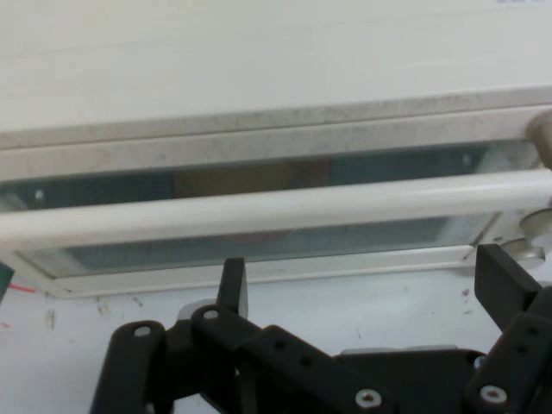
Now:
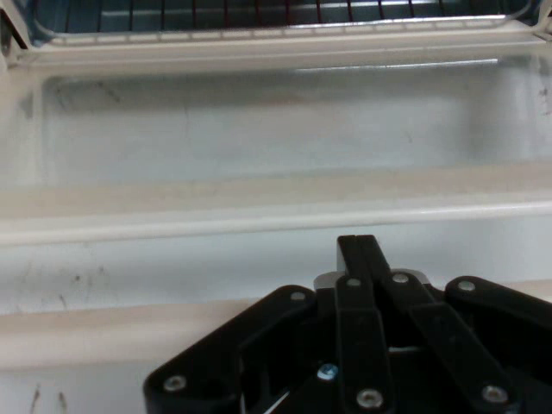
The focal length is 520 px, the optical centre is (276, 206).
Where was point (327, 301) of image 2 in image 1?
on the gripper
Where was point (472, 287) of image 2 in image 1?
on the gripper
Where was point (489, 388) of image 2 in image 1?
on the gripper
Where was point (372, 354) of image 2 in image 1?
on the gripper
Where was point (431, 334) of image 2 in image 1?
on the gripper
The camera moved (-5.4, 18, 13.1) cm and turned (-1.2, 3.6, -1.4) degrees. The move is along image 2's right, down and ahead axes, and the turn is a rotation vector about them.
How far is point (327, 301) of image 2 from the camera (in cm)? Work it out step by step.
In image 1: it moves with the camera, so can't triangulate
Estimated depth: about 14.6 cm
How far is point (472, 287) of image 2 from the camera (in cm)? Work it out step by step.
In image 1: it moves with the camera, so can't triangulate
Estimated depth: about 14.5 cm
